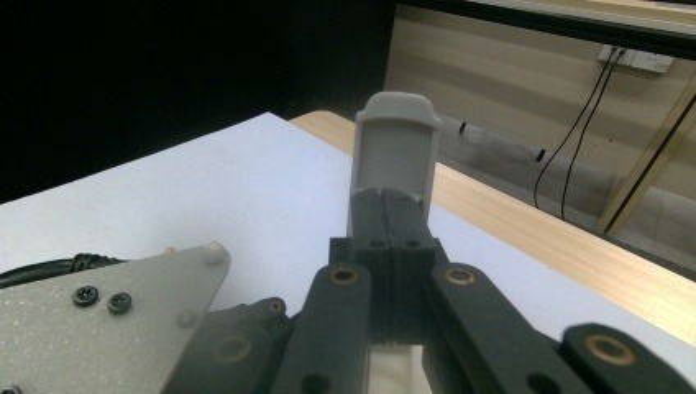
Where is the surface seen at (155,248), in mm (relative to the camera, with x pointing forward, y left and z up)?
(301, 163, -44)

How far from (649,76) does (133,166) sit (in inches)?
52.08

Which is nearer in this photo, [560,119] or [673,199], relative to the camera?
[560,119]

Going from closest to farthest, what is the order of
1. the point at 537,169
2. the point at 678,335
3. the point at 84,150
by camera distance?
1. the point at 678,335
2. the point at 84,150
3. the point at 537,169

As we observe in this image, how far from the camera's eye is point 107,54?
608mm

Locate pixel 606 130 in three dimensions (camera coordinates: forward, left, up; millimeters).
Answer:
(1163, -851, 217)

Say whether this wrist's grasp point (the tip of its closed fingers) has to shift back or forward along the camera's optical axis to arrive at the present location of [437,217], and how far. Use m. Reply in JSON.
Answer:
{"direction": "forward", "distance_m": 0.232}

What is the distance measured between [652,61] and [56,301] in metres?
1.373

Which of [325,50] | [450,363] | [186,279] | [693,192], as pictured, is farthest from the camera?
[693,192]

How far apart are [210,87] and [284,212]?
1.840 feet

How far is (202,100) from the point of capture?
778mm

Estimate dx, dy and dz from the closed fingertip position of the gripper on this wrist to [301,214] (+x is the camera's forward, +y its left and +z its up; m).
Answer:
(0.228, 0.053, -0.010)

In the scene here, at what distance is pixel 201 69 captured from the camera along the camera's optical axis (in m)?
0.748

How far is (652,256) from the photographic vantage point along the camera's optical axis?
1.251 meters

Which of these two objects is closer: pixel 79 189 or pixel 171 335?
pixel 171 335

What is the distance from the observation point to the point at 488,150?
181.8 cm

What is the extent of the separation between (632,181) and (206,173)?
136.3 cm

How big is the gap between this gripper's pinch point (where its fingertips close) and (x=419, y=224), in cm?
2.2

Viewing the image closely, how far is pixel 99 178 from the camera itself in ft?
1.227

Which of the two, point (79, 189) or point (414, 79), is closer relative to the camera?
point (79, 189)

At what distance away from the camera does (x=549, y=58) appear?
3.804 ft

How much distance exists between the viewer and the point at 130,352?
0.072 meters

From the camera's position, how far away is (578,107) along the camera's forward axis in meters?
1.177

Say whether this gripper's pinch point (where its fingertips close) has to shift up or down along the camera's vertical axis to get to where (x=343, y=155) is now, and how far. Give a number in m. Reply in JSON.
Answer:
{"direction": "up", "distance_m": 0.056}

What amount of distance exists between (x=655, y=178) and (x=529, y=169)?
0.557 m

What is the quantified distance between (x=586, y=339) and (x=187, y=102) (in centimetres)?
82.4

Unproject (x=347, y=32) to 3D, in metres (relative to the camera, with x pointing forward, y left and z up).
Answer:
(1.046, 0.001, 0.484)
